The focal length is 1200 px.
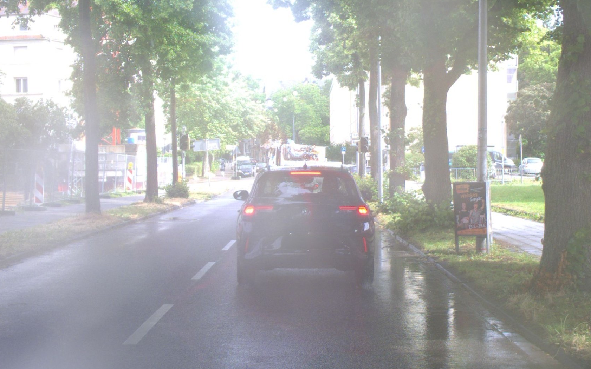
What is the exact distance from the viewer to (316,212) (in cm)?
1471

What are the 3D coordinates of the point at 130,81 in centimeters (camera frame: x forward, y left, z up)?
(4377, 600, 370)

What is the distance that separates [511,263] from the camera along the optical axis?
61.0ft

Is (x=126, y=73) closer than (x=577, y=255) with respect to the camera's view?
No

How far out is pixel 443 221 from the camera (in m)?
24.9

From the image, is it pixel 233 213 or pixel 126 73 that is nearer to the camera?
pixel 233 213

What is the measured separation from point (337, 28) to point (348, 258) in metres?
35.8

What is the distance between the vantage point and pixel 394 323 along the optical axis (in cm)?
1224

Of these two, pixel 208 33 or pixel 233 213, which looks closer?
pixel 233 213

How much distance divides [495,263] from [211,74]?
96.0ft

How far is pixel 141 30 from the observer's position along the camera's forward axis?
42203 mm

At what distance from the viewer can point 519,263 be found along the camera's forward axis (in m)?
18.6

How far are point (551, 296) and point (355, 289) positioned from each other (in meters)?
3.00

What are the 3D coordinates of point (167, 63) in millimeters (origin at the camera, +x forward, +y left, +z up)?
(42413, 4495, 4252)

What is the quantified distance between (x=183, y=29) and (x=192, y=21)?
0.99m

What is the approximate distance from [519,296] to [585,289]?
95 cm

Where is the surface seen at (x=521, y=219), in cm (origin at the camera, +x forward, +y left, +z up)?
(3509, -661, -101)

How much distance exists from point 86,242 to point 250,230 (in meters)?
12.2

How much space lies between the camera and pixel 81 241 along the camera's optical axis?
26.0 metres

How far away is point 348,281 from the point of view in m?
14.8

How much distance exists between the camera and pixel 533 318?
11684 millimetres

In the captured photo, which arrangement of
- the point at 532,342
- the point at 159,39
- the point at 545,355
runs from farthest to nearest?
1. the point at 159,39
2. the point at 532,342
3. the point at 545,355

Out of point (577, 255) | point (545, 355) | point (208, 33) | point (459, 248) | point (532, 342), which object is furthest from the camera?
point (208, 33)
